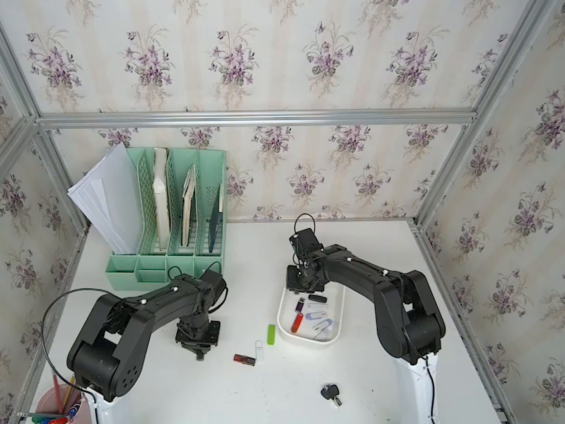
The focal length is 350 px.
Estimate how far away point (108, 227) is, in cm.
99.6
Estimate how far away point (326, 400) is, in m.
0.850
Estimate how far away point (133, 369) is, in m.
0.510
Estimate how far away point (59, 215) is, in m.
1.129
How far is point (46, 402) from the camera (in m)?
0.755
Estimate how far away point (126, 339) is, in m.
0.507
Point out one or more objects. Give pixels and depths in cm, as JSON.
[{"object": "red usb stick", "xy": [295, 327], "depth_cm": 96.2}, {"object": "lilac white usb drive", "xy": [327, 323], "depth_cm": 97.1}, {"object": "red swivel usb drive", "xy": [248, 360], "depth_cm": 90.5}, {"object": "black round key fob", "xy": [330, 392], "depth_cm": 83.0}, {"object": "white paper stack", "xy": [111, 194], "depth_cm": 96.2}, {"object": "brown edge book", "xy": [188, 199], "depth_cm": 100.0}]
